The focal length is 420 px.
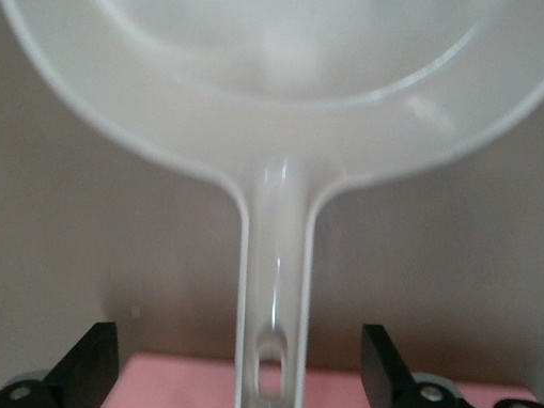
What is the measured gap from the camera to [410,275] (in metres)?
0.26

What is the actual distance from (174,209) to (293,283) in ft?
0.31

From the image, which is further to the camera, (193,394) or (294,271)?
(193,394)

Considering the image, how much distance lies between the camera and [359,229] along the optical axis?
0.24 metres

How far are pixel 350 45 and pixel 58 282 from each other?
0.24 m

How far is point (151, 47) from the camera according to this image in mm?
201

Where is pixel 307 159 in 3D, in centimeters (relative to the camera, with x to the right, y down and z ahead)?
(1.8, -2.3, 21.1)

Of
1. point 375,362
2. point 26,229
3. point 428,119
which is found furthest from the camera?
point 26,229

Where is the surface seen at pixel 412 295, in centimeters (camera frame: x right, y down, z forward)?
(8.9, 5.8, 26.7)

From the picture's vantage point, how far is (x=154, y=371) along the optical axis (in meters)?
0.30

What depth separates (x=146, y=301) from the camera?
28.6 centimetres

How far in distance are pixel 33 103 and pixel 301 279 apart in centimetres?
17.1

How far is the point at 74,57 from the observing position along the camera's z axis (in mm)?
204

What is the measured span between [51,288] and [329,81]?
0.23 m

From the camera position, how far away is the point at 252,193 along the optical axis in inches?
8.33

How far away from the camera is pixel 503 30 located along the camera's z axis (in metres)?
0.19

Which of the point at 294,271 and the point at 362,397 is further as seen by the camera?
the point at 362,397

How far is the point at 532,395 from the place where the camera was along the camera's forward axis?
299mm

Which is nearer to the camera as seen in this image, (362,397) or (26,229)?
(26,229)

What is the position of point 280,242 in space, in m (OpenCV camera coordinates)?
(0.004, 0.018, 0.191)

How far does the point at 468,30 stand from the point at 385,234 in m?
0.12

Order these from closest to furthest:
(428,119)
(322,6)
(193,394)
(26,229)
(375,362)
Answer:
(375,362), (322,6), (428,119), (26,229), (193,394)

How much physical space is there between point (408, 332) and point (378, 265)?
0.06m
